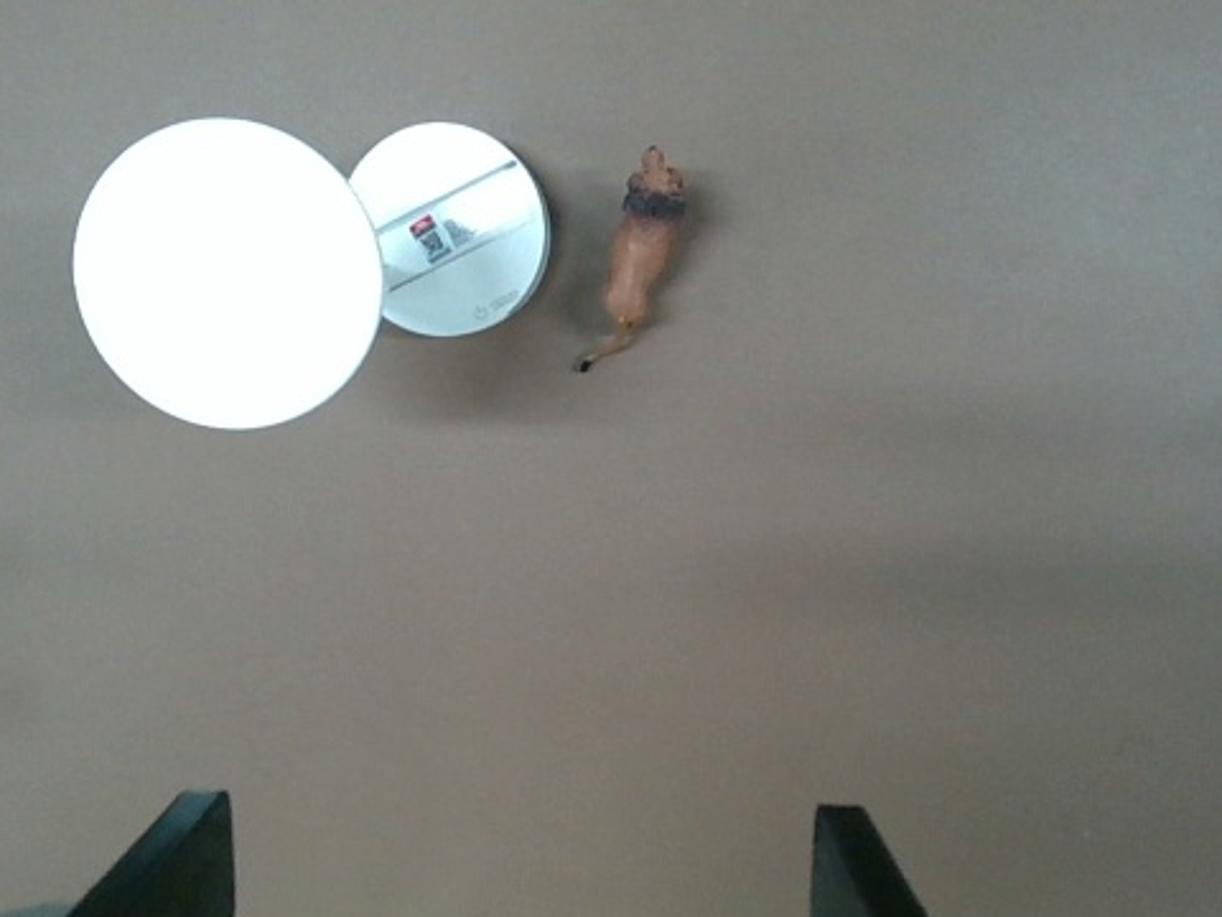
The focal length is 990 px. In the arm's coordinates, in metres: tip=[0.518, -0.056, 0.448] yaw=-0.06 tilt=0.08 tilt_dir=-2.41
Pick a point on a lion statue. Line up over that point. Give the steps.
Lion statue: pixel (645, 263)
Going straight down, the gripper lands at: (610, 481)
Offset right in the picture ≈ 0.022 m
Offset up in the picture ≈ 0.127 m
Picture right, in the arm's axes = (cos(yaw), sin(yaw)) = (cos(-0.06), sin(-0.06)) = (0.998, -0.060)
Picture up, in the arm's axes = (-sin(yaw), cos(yaw)) = (0.060, 0.998)
Move = offset right · picture right + offset up · picture up = 0.022 · (0.998, -0.060) + 0.127 · (0.060, 0.998) = (0.030, 0.125) m
New position = tip + move = (0.518, -0.056) + (0.030, 0.125) = (0.548, 0.069) m
Distance to move = √(0.030² + 0.125²) = 0.129 m
Already lined up (within 0.02 m)? 0.129 ≥ 0.02, so no
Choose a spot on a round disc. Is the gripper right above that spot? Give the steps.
Round disc: pixel (222, 273)
Going straight down, the gripper lands at: (610, 481)
Offset right in the picture ≈ -0.140 m
Offset up in the picture ≈ 0.115 m
Picture right, in the arm's axes = (cos(yaw), sin(yaw)) = (cos(-0.06), sin(-0.06)) = (0.998, -0.060)
Picture up, in the arm's axes = (-sin(yaw), cos(yaw)) = (0.060, 0.998)
Move = offset right · picture right + offset up · picture up = -0.140 · (0.998, -0.060) + 0.115 · (0.060, 0.998) = (-0.133, 0.123) m
New position = tip + move = (0.518, -0.056) + (-0.133, 0.123) = (0.385, 0.067) m
Distance to move = √((-0.133)² + 0.123²) = 0.181 m
Lined up (within 0.02 m)? 0.181 ≥ 0.02, so no
